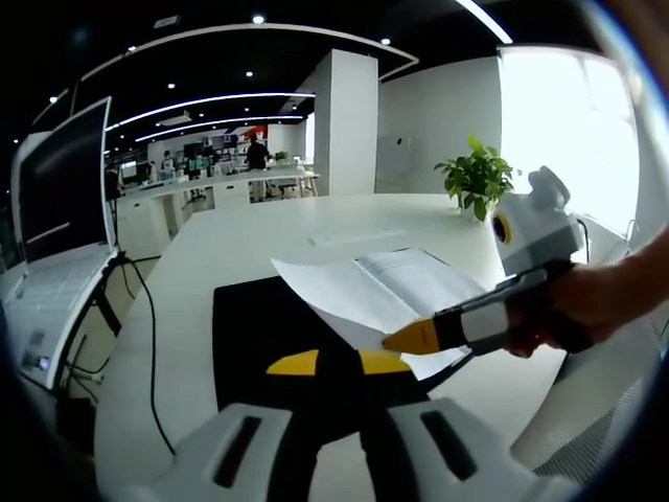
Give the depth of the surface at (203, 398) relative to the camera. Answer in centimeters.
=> 17.3 centimeters.
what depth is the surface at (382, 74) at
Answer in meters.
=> 3.120 meters.
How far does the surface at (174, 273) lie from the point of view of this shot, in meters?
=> 0.414 meters.
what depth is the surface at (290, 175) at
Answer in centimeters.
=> 249.4 centimeters.
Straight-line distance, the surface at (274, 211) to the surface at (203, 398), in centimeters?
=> 79.2 centimeters.
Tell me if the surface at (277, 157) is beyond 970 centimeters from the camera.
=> No.
